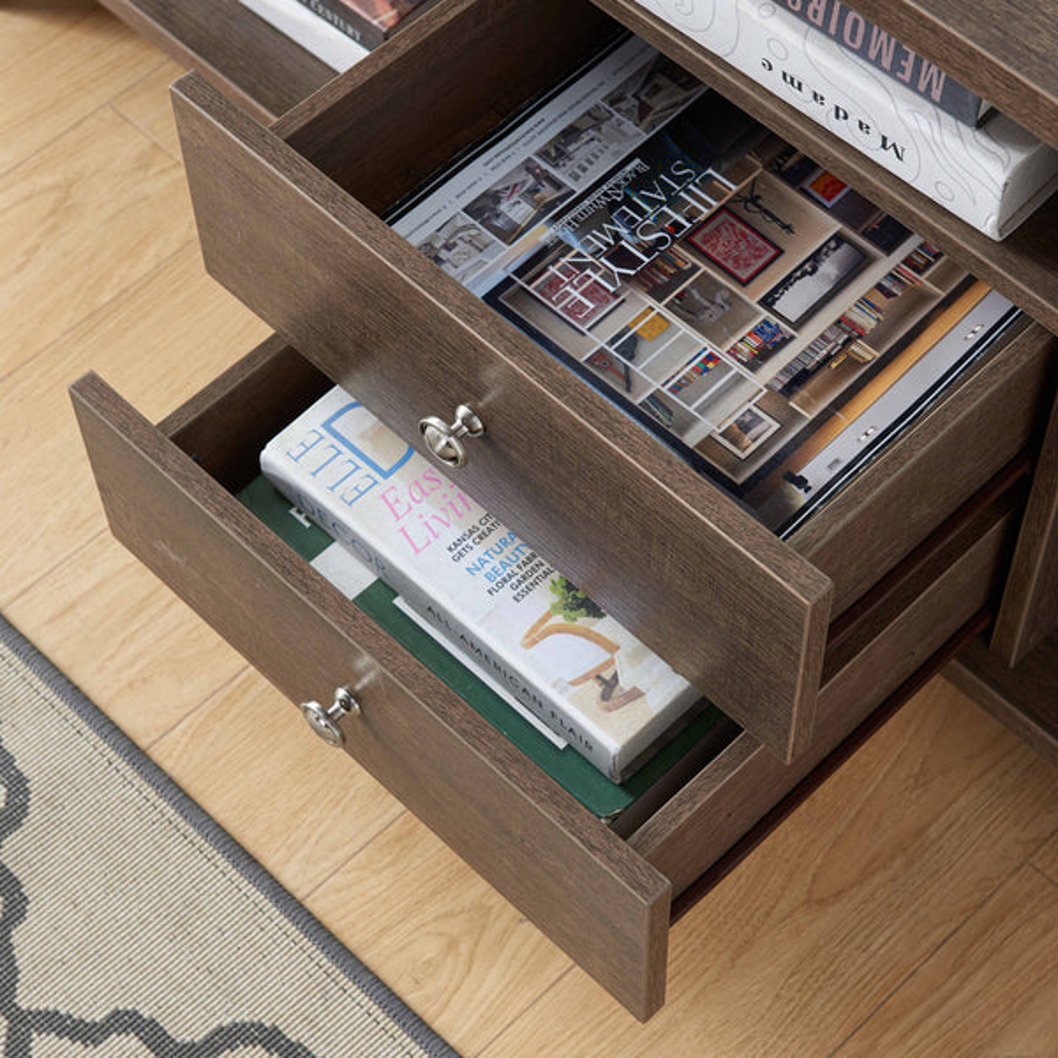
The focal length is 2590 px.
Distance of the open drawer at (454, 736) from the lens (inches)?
49.0 in from the camera.

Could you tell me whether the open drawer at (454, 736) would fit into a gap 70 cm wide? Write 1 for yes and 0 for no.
1

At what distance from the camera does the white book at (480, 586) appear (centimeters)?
Maybe 134.7 cm.

